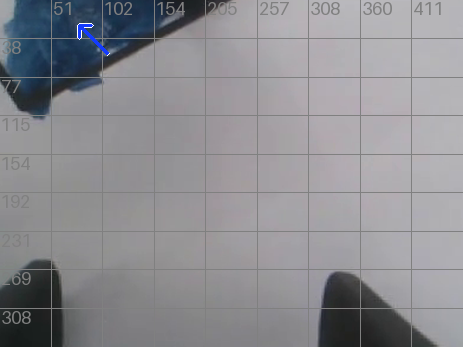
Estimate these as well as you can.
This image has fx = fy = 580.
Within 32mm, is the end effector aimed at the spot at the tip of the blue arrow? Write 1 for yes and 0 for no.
0

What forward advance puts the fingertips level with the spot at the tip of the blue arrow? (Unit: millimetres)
63

